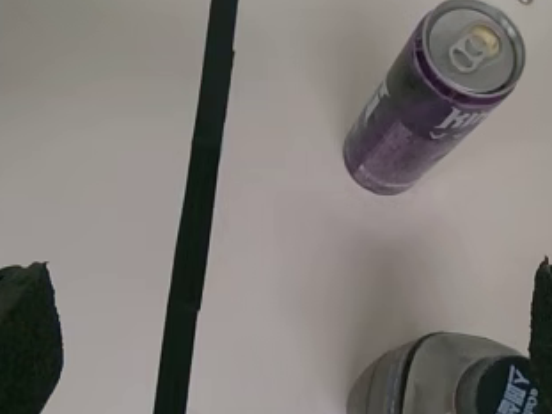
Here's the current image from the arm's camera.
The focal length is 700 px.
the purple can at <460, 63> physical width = 5.3 cm
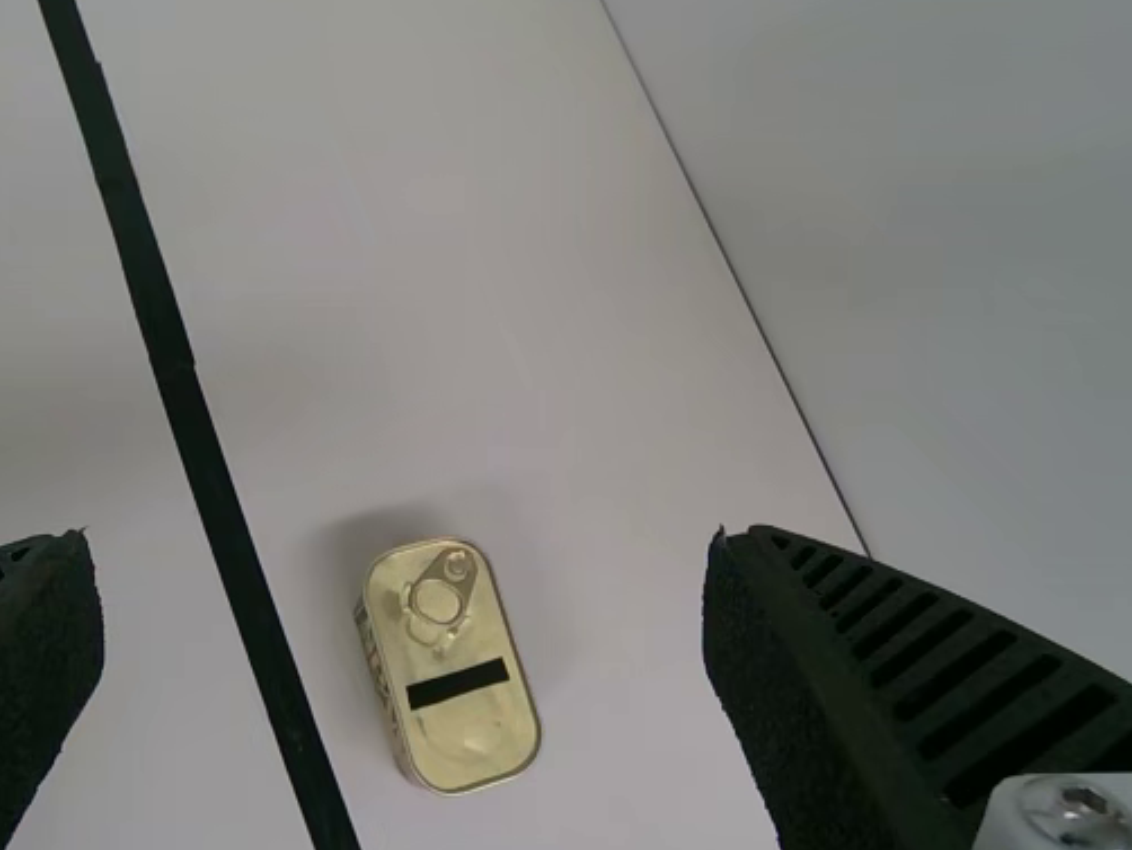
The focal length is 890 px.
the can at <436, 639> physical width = 6.0 cm
